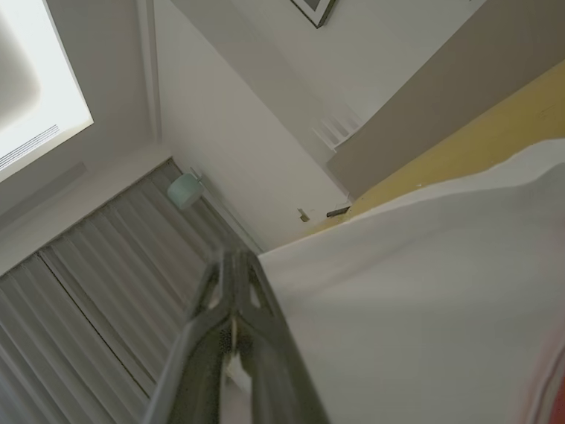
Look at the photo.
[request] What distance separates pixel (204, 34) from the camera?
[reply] 186.8 centimetres
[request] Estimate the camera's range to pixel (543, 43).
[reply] 89.9 centimetres
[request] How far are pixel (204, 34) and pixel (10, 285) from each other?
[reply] 274.0 centimetres
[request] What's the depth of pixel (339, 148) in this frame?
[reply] 170.0 centimetres
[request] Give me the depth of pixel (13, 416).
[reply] 260.3 centimetres
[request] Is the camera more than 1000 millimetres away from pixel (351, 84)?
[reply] Yes
